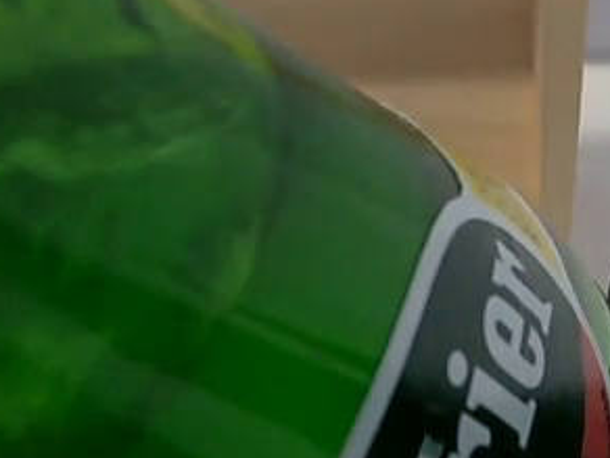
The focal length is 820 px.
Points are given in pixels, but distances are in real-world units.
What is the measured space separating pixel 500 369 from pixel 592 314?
0.94 inches

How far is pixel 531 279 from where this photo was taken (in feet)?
0.27

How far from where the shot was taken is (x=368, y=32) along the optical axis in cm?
48.8

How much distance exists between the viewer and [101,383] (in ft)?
0.18

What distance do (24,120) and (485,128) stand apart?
1.291ft

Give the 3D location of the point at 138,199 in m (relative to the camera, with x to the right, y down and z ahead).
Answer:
(-0.011, -0.002, 0.058)

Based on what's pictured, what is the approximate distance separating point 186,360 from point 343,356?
1.2 centimetres

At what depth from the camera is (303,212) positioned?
6.5 cm

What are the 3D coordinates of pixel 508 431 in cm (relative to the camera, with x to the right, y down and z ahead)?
(1.8, 1.8, 7.3)

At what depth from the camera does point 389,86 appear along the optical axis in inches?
18.11

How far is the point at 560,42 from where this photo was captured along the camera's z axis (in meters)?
0.31

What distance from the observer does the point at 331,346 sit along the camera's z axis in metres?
0.06

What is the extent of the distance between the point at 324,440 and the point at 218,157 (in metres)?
0.02

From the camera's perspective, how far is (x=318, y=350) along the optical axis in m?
0.06

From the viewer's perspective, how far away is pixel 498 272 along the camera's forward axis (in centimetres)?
7.8

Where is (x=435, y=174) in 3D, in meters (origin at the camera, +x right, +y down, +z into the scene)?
(0.013, -0.005, 0.079)

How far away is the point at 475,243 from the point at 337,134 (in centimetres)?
1.7
